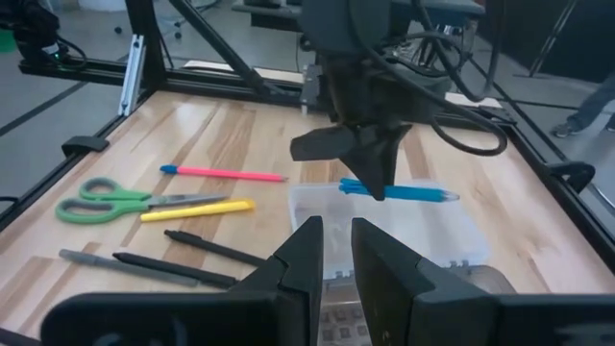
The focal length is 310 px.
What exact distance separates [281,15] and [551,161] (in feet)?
2.794

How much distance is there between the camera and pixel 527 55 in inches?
143.99

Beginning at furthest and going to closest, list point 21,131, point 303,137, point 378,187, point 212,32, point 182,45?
point 182,45 > point 21,131 > point 212,32 > point 378,187 > point 303,137

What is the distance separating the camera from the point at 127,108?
55.7 centimetres

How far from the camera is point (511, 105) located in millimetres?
2989

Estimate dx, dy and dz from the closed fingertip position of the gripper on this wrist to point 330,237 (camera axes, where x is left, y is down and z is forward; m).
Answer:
(-0.016, 0.059, 0.275)

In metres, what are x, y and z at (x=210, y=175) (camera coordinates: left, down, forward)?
(0.142, 0.000, 0.451)

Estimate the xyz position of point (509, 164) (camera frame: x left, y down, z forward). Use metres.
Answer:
(-0.358, -0.018, 0.550)

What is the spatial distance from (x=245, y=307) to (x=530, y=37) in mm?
4698

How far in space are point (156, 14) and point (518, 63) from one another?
4.449 meters

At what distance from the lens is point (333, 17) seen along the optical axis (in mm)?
213

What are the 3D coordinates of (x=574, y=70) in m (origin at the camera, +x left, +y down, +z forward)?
(-2.955, -1.163, 3.430)

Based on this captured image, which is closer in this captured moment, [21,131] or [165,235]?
[165,235]

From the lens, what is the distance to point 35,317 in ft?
0.920

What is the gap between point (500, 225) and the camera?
1.409 feet

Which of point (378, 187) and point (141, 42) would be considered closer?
point (378, 187)

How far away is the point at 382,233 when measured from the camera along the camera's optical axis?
0.091 metres

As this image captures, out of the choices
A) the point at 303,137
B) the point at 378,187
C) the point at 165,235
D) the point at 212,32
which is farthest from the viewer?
the point at 212,32

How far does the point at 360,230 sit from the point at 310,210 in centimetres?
32.1

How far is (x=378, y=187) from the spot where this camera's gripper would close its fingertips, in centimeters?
23.1

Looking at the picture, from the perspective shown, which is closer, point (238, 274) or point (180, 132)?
point (238, 274)

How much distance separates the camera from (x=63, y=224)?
0.362 meters

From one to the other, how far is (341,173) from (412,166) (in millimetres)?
126

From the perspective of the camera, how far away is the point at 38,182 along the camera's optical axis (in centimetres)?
40.8

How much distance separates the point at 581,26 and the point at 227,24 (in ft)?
12.797

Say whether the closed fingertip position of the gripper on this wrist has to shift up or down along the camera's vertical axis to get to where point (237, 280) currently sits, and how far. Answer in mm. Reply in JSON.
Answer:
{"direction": "down", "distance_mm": 91}

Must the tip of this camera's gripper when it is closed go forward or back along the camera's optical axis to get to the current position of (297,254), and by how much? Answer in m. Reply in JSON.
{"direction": "back", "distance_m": 0.034}
